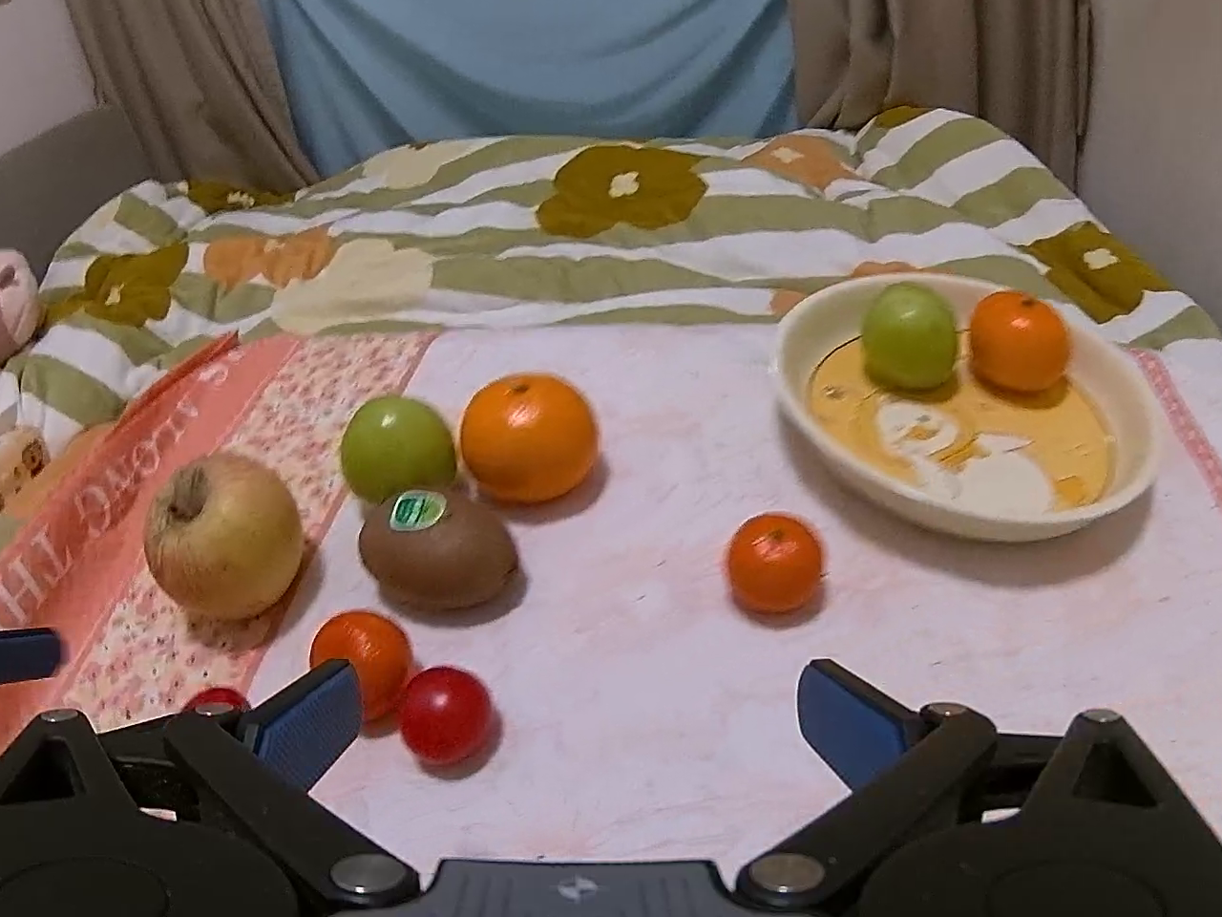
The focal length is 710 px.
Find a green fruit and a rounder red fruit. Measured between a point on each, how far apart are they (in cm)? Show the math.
Green fruit: pixel (397, 442), depth ≈ 29.7 cm
Rounder red fruit: pixel (445, 710), depth ≈ 22.1 cm
Offset across the image ≈ 9.8 cm
Depth offset = 29.7 − 22.1 = 7.6 cm
Straight-line distance = √(offset across the image² + depth offset²) = √(9.8² + 7.6²) = 12.4 cm
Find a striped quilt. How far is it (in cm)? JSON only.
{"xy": [518, 231], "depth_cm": 96.2}
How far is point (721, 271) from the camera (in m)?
0.819
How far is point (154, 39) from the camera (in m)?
1.135
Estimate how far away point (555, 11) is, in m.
1.253
